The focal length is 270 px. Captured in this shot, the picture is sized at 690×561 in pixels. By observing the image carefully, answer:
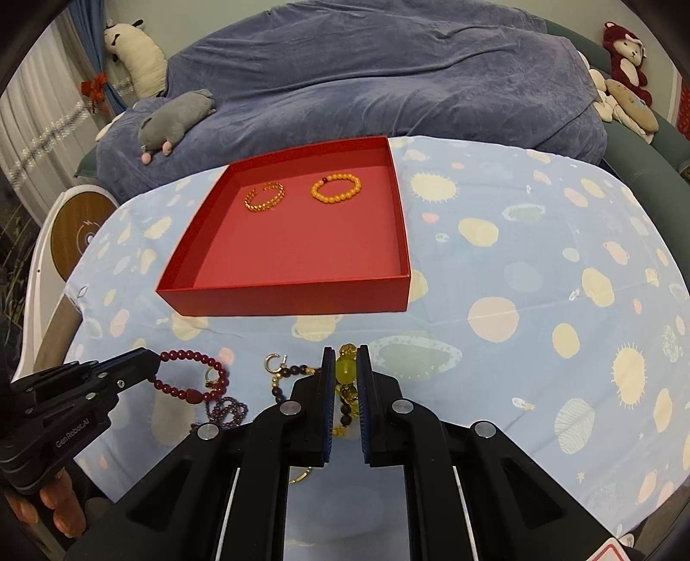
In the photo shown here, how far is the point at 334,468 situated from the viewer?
0.161 metres

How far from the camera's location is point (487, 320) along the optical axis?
0.672ft

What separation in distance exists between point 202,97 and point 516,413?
1.515m

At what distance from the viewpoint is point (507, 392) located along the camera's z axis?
16.8 cm

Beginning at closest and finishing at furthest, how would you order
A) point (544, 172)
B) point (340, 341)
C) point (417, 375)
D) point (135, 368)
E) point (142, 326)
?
point (135, 368), point (417, 375), point (340, 341), point (142, 326), point (544, 172)

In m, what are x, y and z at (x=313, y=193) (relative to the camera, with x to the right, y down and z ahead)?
(-0.043, -0.127, 0.332)

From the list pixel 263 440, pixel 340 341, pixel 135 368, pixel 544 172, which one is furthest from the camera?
pixel 544 172

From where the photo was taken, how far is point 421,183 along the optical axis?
32.1 centimetres

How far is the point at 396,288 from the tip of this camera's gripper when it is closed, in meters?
0.083

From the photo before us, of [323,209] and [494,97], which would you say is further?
[494,97]

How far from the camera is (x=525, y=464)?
48mm

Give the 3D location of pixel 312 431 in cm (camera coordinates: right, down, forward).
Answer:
(-1.0, 4.2, 7.1)

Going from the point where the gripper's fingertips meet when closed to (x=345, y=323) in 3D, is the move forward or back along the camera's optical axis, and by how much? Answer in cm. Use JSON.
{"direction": "forward", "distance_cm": 9.7}

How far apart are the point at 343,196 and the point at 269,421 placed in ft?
0.954

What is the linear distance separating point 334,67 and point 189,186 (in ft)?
2.931

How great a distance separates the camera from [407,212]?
0.290 m

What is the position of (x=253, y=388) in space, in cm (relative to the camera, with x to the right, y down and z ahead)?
(-7.8, 8.2, 20.4)

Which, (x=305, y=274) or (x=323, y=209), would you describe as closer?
(x=305, y=274)

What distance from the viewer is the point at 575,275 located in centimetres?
20.8

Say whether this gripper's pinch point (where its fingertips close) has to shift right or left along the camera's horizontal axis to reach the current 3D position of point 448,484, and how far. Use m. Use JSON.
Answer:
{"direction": "right", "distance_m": 0.023}

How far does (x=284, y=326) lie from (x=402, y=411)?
0.174 metres

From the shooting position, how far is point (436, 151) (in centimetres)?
36.8

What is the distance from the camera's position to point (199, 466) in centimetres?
5.0

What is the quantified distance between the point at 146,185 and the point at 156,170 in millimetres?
95

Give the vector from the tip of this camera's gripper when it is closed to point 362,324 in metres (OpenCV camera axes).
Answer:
(0.013, -0.008, 0.094)

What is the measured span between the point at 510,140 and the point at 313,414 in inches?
38.21

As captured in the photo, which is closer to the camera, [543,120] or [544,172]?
[544,172]
